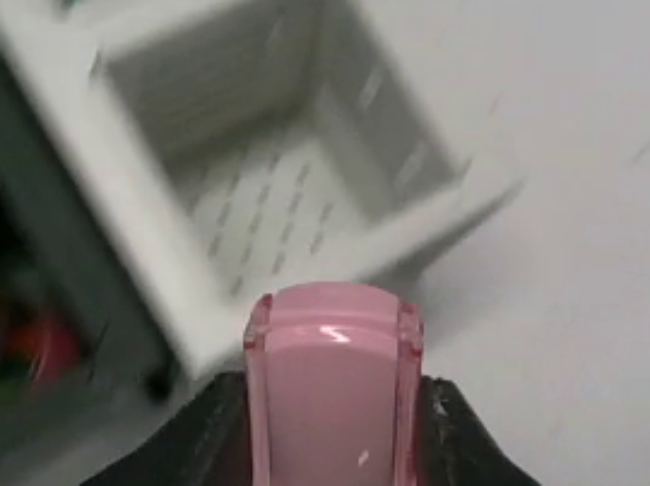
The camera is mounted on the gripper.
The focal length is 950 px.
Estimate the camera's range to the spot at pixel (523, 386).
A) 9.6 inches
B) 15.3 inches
B

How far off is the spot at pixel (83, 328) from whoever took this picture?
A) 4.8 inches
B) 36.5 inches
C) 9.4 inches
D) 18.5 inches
C

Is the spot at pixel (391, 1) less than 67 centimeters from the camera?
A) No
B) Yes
B

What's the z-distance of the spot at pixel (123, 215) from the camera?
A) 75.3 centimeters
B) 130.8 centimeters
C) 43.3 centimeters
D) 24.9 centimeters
D

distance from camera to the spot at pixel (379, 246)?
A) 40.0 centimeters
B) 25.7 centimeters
B

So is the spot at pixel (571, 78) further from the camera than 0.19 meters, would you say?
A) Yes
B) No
A

